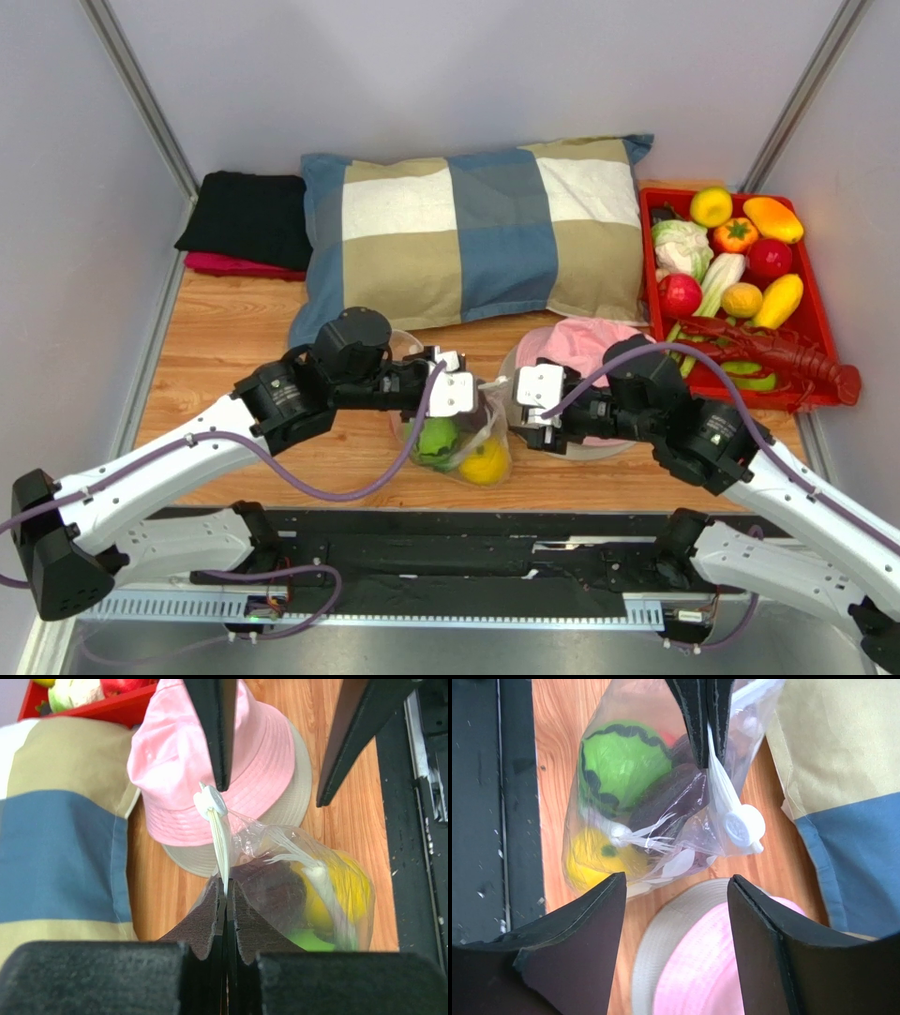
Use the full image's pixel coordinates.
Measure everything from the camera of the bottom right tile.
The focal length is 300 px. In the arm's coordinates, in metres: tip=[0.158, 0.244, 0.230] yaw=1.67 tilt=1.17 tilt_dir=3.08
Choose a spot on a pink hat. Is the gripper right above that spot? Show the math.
Pink hat: at (710, 959)
Spot straight below the gripper: (612, 905)
Offset right in the picture ≈ 0.085 m
Offset up in the picture ≈ -0.053 m
Picture right, in the arm's axes = (cos(yaw), sin(yaw)) = (cos(1.67), sin(1.67)) = (-0.099, 0.995)
Picture up, in the arm's axes = (-sin(yaw), cos(yaw)) = (-0.995, -0.099)
Move = offset right · picture right + offset up · picture up = 0.085 · (-0.099, 0.995) + (-0.053) · (-0.995, -0.099) = (0.044, 0.090) m
Goal = tip + move = (0.158, 0.244) + (0.044, 0.090) = (0.202, 0.334) m
Length of the move = √(0.044² + 0.090²) = 0.100 m
Lined up (within 0.02 m)? 0.100 ≥ 0.02, so no
